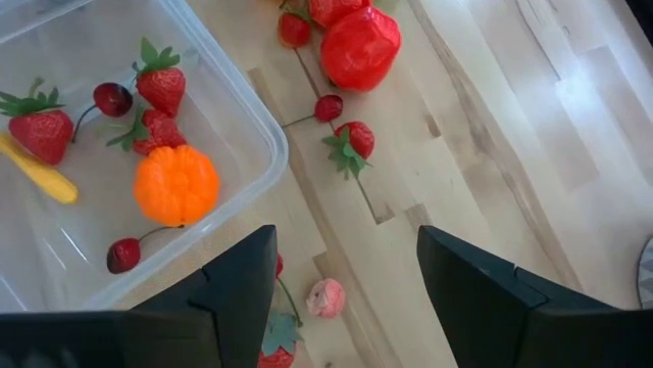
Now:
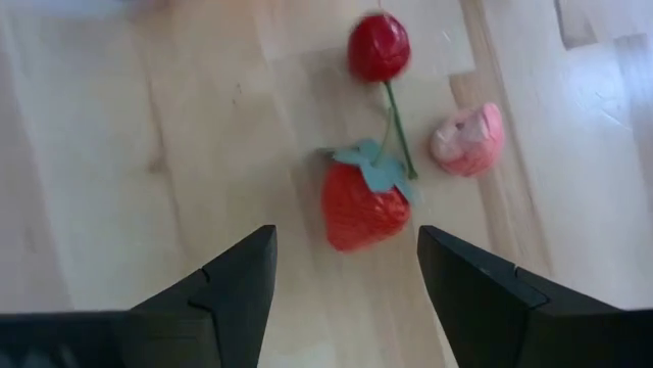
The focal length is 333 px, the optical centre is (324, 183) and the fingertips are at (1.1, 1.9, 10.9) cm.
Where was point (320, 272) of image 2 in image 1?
out of view
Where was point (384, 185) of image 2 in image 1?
[273, 349]
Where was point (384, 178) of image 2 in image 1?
[274, 343]
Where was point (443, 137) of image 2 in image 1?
[309, 303]
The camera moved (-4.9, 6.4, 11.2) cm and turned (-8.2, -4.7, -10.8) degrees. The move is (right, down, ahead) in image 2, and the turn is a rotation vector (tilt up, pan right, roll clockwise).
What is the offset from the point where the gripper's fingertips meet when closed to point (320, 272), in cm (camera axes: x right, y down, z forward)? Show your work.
Match in image 1: out of view, so can't triangulate
Depth ≈ 13.3 cm
Right of the camera = (x - centre x) · depth / focal length = (320 - 324) · 13.3 / 333 = -0.2 cm
Down from the camera = (y - centre y) · depth / focal length = (272 - 183) · 13.3 / 333 = 3.6 cm
From the fingertips = (right, down, depth) - fingertips = (-0.2, 3.6, 13.3) - (1.1, 1.9, 10.9) = (-1.3, 1.7, 2.4) cm
Between the fingers? no
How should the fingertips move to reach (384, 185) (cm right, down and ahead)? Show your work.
Match in image 1: (273, 349)
Lens distortion: small
Corrected for the turn = (273, 349) rotated by (8.2, 4.7, 10.8) degrees = (279, 283)
Shift in x = 279 - 384 = -105 px
Pixels from centre = 279 - 324 = -45 px
Depth = (focal length · move right - pixels from centre · move ahead) / shift = (333 · (-4.9) - (-45) · 11.2) / (-105) = (-1631.7 - (-504)) / (-105) = -1127.7 / (-105) = 10.7 cm
Right of the camera = (x - centre x) · depth / focal length = (384 - 324) · 10.7 / 333 = 1.9 cm
Down from the camera = (y - centre y) · depth / focal length = (185 - 183) · 10.7 / 333 = 0.1 cm
From the fingertips = (right, down, depth) - fingertips = (1.9, 0.1, 10.7) - (1.1, 1.9, 10.9) = (0.8, -1.8, -0.2) cm
Between the fingers? maybe
